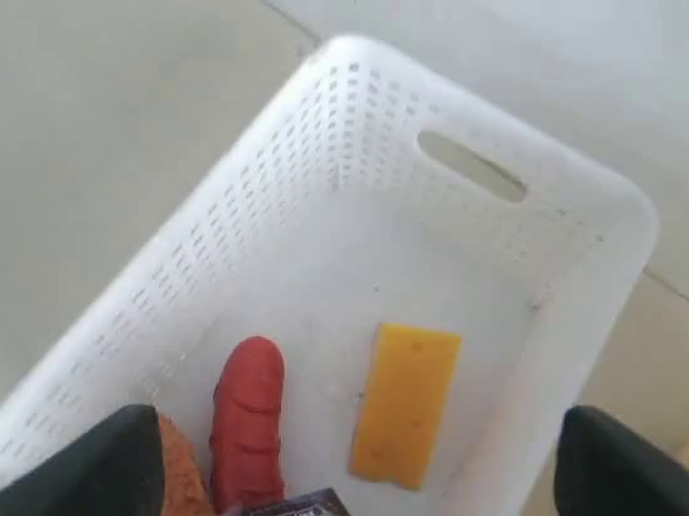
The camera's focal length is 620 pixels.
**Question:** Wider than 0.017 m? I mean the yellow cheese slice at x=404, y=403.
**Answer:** Yes

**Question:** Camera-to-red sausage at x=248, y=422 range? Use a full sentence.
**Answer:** In camera coordinates, the red sausage at x=248, y=422 has a depth of 0.246 m.

